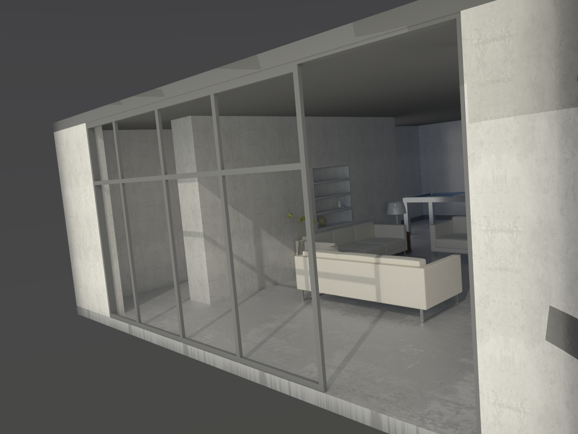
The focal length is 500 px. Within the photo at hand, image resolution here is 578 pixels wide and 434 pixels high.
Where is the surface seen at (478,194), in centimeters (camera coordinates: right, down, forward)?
(104, -12, 276)

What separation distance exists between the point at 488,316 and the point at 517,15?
5.23 ft

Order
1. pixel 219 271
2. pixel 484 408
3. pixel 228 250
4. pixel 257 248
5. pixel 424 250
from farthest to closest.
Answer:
pixel 424 250 → pixel 257 248 → pixel 219 271 → pixel 228 250 → pixel 484 408

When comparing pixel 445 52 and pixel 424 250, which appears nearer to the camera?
pixel 445 52

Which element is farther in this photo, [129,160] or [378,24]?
[129,160]

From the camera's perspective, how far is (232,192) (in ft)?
22.8

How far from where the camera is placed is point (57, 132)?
22.8 ft

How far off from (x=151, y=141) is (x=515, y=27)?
629 cm

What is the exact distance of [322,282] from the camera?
617 cm

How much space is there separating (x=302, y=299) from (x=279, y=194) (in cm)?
180

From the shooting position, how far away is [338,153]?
8.51 meters

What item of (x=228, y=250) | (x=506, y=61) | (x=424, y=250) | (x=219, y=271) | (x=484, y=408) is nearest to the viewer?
(x=506, y=61)

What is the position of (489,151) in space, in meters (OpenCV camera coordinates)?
(1.07, -0.35, 2.69)

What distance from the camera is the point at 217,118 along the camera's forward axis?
4.37 metres

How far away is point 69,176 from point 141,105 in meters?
2.28

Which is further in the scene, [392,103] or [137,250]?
[137,250]

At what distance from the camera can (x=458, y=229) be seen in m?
8.45

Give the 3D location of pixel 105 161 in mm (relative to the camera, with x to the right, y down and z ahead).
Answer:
(-2364, -715, 6441)

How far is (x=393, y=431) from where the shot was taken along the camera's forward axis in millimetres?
3408

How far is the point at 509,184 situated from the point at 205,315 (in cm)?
444

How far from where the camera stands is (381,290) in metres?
5.54

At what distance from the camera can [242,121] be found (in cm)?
705

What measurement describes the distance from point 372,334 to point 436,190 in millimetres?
8899
